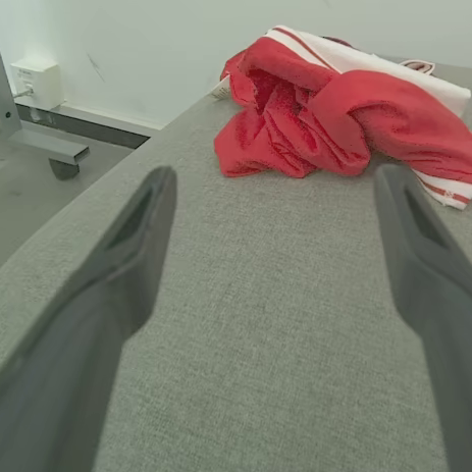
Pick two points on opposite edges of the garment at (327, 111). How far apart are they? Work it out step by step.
Actual span ≈ 16.8 cm
Edges: (232, 98), (469, 131)
Span in pixels = √((469 − 232)² + (131 − 98)²) = 239 px
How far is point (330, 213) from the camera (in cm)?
31.1
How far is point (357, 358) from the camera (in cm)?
23.3
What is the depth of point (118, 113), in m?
0.995
